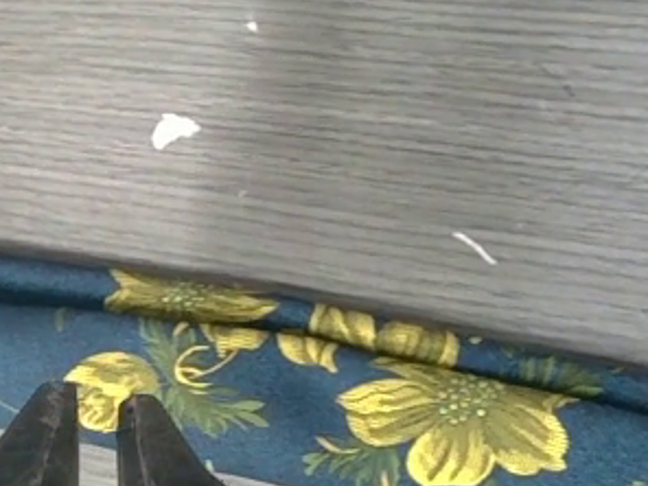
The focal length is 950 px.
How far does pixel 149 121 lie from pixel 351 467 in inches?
3.30

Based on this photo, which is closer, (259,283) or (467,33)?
(467,33)

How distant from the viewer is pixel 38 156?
0.206 meters

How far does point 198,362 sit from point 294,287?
0.085 feet

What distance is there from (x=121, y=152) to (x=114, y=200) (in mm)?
11

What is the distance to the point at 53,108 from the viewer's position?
0.659ft

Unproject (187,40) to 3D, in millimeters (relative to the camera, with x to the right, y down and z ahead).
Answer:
(-28, -41, 192)

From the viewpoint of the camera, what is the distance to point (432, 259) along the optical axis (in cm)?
19.8

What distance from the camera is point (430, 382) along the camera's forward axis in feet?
0.638

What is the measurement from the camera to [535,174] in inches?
7.46

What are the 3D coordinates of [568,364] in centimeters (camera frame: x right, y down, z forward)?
(4.6, 2.4, 19.7)

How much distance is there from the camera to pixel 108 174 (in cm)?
20.4

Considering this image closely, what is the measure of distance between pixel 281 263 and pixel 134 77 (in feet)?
0.163

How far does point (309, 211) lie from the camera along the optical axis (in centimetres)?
19.9

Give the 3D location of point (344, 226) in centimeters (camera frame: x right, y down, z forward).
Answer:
(0.3, -0.3, 19.9)

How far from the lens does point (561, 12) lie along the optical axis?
0.180 m

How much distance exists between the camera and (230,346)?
0.654 feet

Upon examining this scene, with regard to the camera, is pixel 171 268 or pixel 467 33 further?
pixel 171 268

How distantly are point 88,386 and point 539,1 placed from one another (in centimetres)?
11.7

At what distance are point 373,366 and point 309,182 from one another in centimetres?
3.9

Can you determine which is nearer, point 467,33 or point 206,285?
point 467,33
